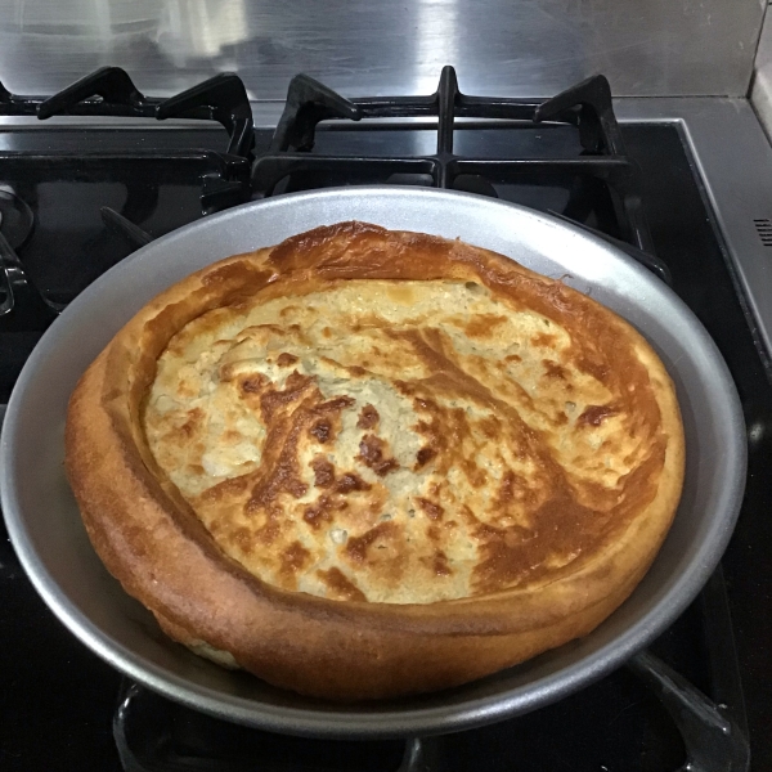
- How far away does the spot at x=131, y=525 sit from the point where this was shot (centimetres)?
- ~46.0 cm
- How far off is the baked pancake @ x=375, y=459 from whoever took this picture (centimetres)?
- ~49.5 cm
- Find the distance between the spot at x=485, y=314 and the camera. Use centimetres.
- ~57.3 cm
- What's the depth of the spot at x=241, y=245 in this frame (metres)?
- ~0.598 m
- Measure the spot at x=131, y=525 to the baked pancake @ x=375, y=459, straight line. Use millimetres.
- ~99 mm
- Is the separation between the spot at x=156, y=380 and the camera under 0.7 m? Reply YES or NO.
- YES
